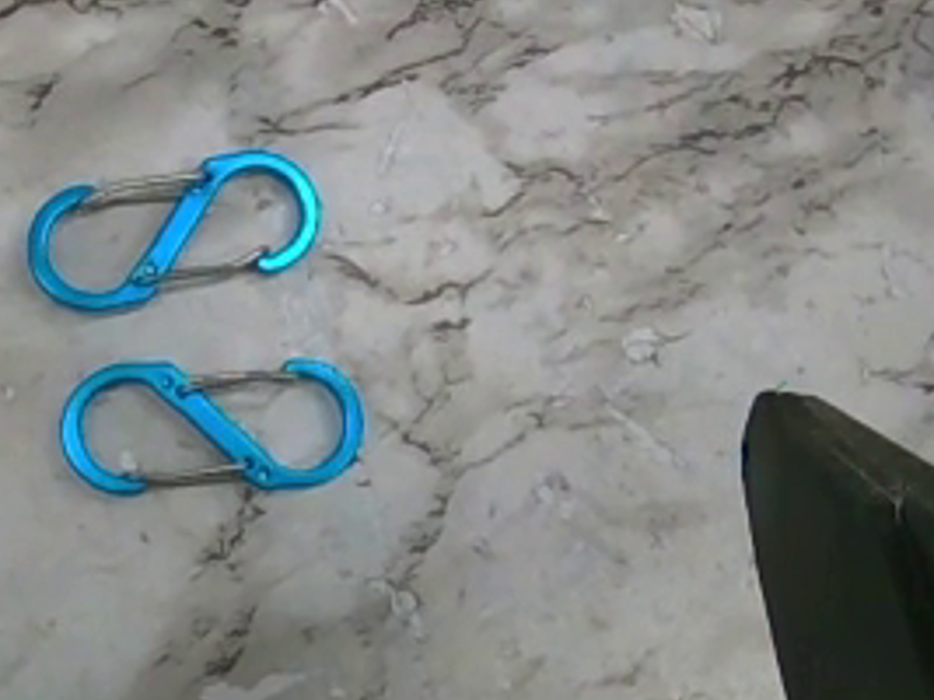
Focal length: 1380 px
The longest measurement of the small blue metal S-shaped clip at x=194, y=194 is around 5.2 centimetres.
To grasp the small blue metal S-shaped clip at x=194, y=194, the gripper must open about 2.0 centimetres.
